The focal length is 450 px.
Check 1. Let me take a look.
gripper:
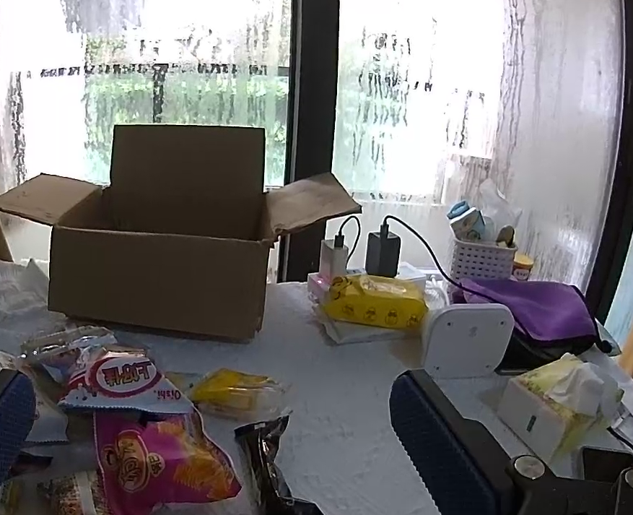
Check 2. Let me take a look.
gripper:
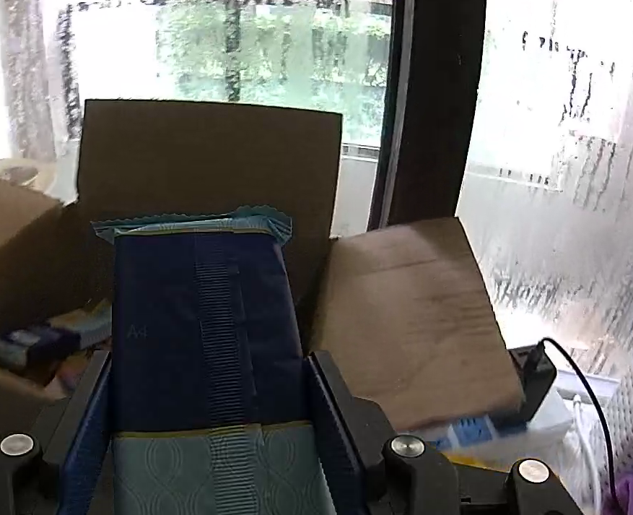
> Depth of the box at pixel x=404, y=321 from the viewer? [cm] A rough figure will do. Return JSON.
{"value_cm": 28}
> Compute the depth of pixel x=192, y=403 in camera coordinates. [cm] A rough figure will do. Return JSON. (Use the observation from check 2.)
{"value_cm": 10}
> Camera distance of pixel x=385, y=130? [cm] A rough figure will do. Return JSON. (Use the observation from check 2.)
{"value_cm": 42}
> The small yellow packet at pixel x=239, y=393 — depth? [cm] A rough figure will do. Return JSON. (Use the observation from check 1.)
{"value_cm": 40}
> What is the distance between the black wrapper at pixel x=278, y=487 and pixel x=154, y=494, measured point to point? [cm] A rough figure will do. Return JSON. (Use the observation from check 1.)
{"value_cm": 9}
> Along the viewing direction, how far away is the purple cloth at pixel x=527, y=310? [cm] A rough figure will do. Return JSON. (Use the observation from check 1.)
{"value_cm": 55}
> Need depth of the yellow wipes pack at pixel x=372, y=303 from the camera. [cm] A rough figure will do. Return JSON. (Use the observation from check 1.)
{"value_cm": 56}
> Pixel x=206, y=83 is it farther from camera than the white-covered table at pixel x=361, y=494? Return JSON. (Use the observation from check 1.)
{"value": true}
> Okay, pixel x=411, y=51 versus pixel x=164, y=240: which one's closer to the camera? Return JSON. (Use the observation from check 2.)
{"value": "pixel x=164, y=240"}
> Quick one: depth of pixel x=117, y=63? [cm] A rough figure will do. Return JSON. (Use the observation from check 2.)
{"value_cm": 40}
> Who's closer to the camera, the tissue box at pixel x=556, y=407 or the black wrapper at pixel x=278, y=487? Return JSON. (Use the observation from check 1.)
{"value": "black wrapper"}
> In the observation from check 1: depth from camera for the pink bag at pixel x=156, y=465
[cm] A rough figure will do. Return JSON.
{"value_cm": 28}
